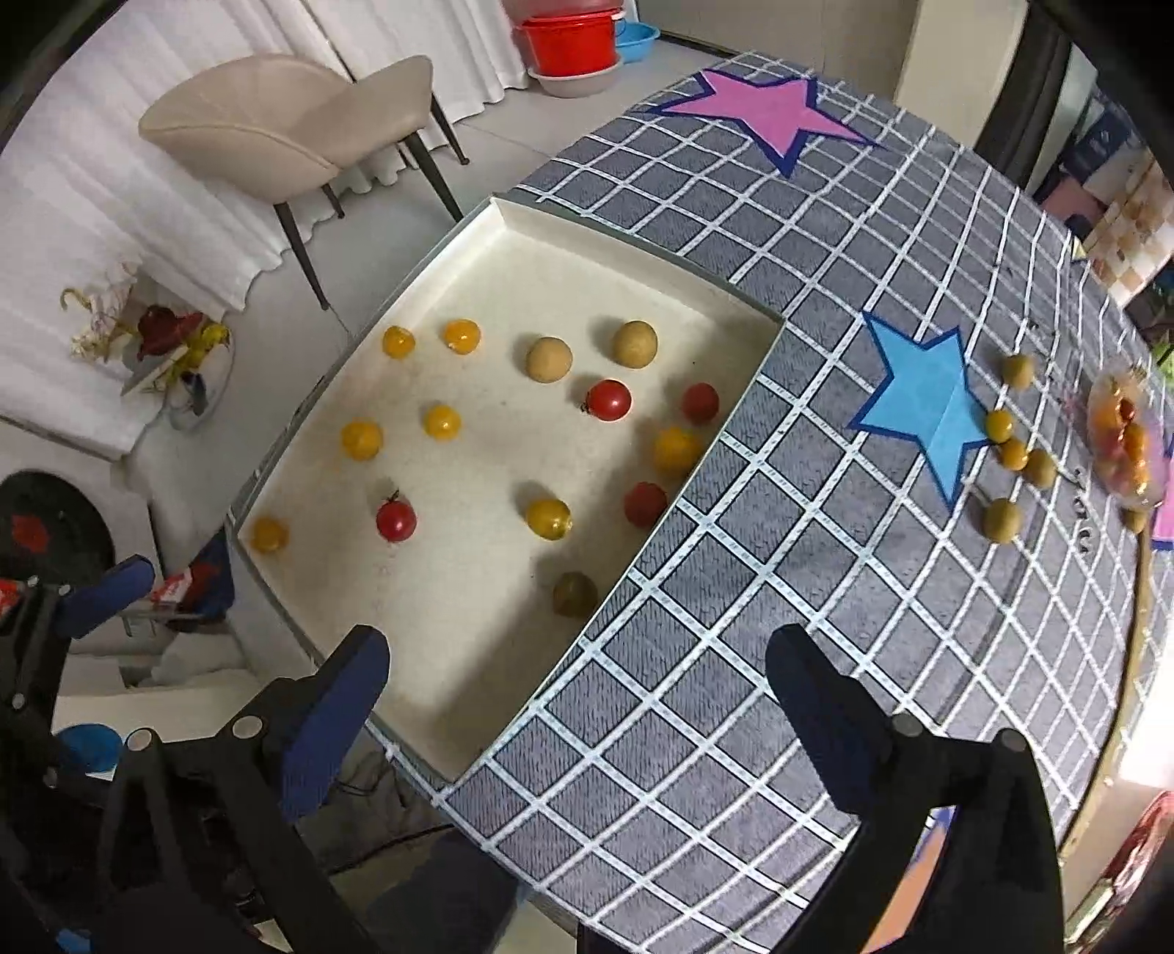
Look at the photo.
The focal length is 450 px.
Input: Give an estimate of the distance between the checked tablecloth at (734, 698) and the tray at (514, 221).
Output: 13 inches
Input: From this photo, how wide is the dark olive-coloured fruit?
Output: 1 inch
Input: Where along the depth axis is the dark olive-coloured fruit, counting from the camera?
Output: 8 inches
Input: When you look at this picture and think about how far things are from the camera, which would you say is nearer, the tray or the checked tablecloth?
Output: the checked tablecloth
